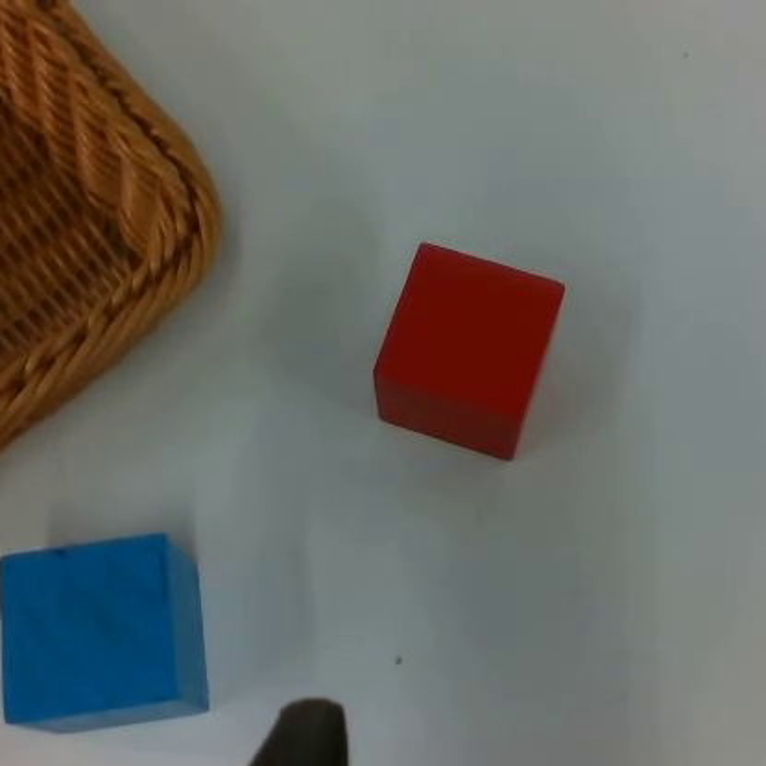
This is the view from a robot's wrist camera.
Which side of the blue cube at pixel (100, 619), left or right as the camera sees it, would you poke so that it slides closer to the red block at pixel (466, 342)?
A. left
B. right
A

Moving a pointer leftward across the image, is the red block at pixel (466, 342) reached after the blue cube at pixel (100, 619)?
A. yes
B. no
B

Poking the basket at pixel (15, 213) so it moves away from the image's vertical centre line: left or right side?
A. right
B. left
A

